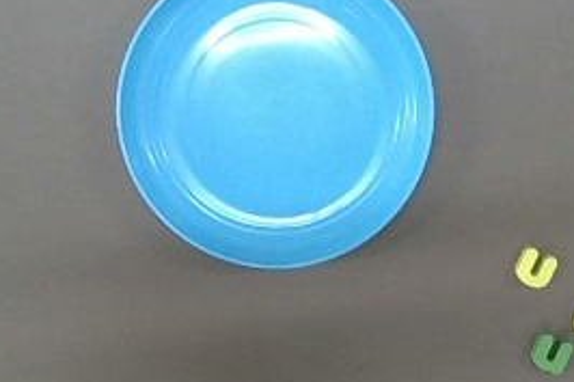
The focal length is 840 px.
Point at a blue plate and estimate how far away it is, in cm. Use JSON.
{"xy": [277, 80], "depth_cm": 53.8}
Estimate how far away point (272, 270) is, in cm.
55.9
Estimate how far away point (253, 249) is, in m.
0.540
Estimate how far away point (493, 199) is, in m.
0.554
